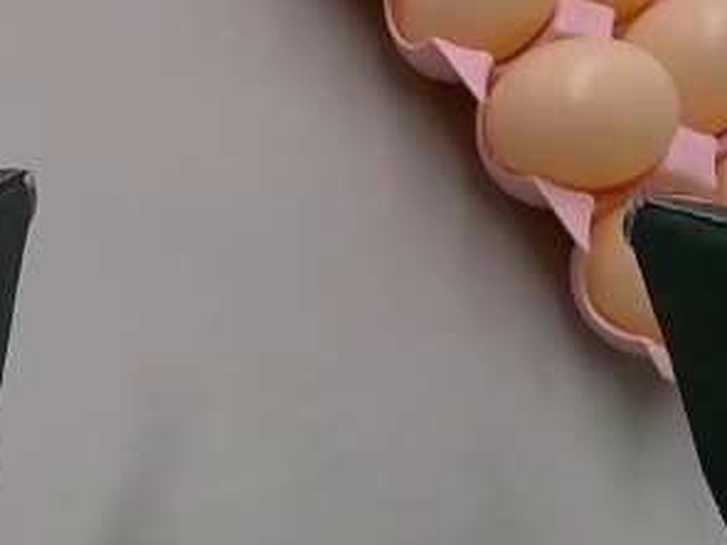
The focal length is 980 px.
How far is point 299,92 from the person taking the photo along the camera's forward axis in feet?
0.880

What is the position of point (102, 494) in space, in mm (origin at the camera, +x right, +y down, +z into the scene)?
(-52, 44, 196)

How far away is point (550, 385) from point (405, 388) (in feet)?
0.127

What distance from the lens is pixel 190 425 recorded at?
0.687 ft

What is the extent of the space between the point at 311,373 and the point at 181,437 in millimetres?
34

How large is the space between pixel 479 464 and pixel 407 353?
0.096 feet

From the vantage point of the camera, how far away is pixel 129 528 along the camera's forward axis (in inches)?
7.68

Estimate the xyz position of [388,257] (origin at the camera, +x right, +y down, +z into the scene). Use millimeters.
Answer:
(6, -4, 248)

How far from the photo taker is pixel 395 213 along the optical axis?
0.844 feet

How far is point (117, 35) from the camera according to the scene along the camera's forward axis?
0.257 metres

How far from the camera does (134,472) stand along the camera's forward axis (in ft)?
0.658

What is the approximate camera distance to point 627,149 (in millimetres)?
237

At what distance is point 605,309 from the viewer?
0.239m

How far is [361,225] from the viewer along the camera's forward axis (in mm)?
251

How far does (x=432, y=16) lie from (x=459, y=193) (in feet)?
0.161

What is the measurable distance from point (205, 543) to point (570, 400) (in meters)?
0.096

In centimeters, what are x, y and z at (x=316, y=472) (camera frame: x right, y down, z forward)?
(-1.0, 4.2, 21.3)
